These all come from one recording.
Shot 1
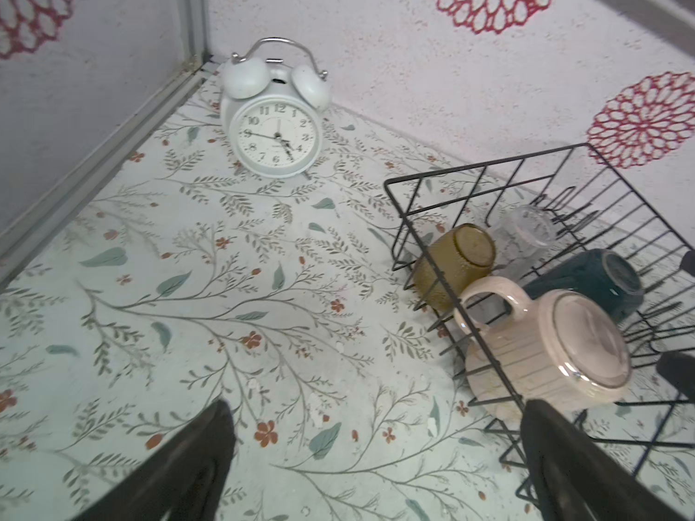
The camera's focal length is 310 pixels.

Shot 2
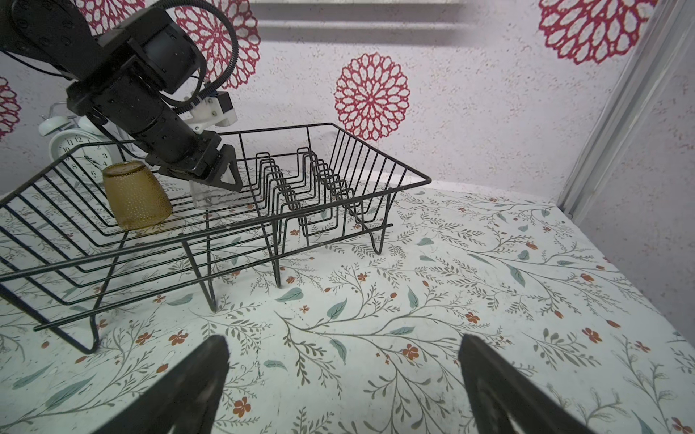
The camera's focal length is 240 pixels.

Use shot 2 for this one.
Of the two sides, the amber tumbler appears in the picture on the left.
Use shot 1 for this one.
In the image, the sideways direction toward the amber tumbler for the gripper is right.
